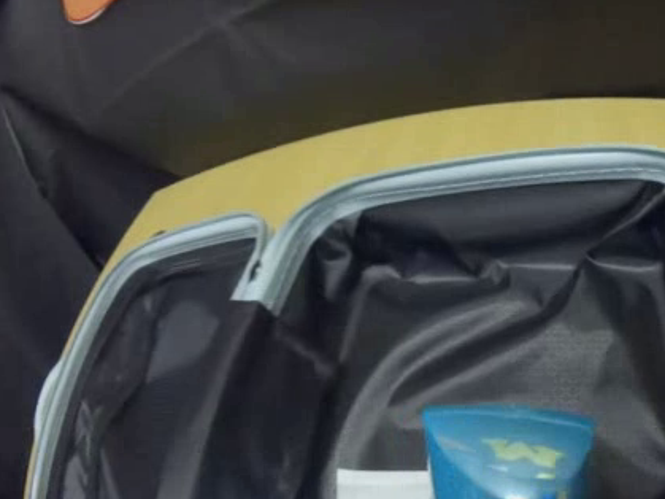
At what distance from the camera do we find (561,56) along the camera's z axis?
44.7 centimetres

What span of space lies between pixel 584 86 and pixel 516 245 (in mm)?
284

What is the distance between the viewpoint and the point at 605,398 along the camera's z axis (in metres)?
0.213

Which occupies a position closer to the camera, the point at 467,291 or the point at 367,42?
the point at 467,291

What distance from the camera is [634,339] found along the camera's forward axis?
22.9cm

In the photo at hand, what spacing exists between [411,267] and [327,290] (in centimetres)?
5.4

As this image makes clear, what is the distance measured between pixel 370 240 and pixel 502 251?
0.080 m

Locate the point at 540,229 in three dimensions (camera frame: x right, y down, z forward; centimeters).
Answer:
(11.5, -1.6, 28.0)

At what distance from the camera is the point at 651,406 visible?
7.83 inches

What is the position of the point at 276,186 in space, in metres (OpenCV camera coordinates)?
(-0.055, -0.070, 0.505)

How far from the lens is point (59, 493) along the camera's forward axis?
317mm

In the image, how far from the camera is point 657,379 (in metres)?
0.207

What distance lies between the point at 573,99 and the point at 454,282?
0.962 feet

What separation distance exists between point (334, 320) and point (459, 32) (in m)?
0.323

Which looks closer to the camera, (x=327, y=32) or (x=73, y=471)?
(x=73, y=471)

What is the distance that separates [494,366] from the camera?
0.252m

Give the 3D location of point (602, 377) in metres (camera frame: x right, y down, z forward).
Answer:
(0.131, 0.067, 0.222)

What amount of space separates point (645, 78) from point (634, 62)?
0.075 ft

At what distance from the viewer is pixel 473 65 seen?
45.9cm

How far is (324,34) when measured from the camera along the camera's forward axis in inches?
17.20

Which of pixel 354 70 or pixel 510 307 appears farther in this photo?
pixel 354 70
